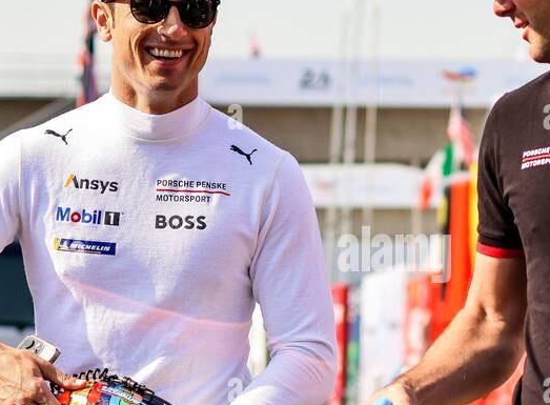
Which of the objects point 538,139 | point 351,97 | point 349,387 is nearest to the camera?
point 538,139

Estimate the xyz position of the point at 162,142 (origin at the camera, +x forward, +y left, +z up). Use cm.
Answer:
(434, 26, 14)

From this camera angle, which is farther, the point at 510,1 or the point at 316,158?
the point at 316,158

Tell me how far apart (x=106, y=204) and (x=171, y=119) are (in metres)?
0.26

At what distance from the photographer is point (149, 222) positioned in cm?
419

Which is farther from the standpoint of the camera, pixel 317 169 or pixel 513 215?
pixel 317 169

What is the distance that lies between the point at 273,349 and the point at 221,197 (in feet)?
1.23

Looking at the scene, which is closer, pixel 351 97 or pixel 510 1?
pixel 510 1

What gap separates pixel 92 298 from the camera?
4.16m

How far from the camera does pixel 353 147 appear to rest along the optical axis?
5448 centimetres

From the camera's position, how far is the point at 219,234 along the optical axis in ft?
13.7

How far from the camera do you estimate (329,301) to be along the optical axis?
4237mm

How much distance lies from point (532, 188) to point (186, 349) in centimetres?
89

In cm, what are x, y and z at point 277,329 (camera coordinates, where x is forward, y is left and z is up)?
(426, 0, -29)

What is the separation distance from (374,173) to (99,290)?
57320mm

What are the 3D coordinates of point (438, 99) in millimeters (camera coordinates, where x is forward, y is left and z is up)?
(55710, -4927, 3119)

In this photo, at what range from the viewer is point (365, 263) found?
82.5ft

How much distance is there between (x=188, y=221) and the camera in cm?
420

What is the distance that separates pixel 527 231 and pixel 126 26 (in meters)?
1.13

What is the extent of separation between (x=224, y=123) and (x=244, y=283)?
422 mm

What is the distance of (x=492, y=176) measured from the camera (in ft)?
13.0

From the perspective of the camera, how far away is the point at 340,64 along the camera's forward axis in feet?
181

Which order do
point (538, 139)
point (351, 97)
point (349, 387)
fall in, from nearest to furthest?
point (538, 139), point (349, 387), point (351, 97)
